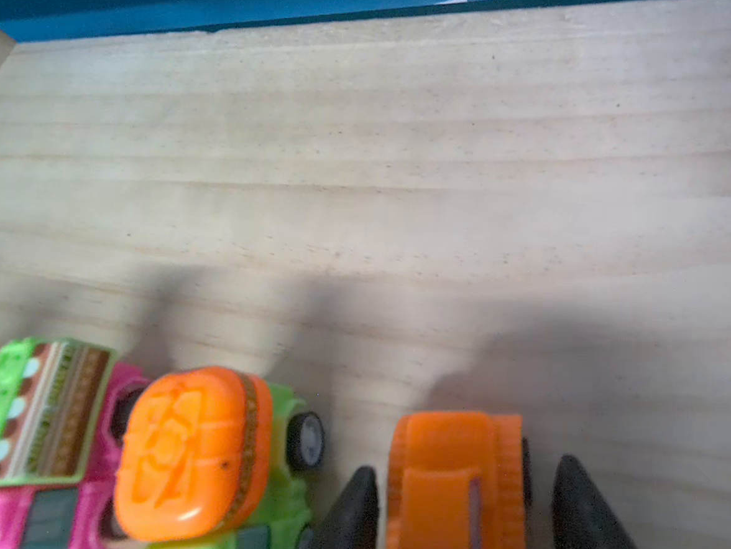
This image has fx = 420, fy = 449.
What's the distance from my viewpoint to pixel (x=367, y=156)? 152 millimeters
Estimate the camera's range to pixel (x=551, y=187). 121 millimeters
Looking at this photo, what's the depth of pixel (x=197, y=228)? 167 millimeters
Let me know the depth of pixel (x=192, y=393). 95 millimeters
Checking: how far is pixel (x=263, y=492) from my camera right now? 98 millimeters
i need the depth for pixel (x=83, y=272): 179 millimeters
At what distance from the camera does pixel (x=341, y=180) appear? 152 millimeters
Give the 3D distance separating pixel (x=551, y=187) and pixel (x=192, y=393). 106 millimeters
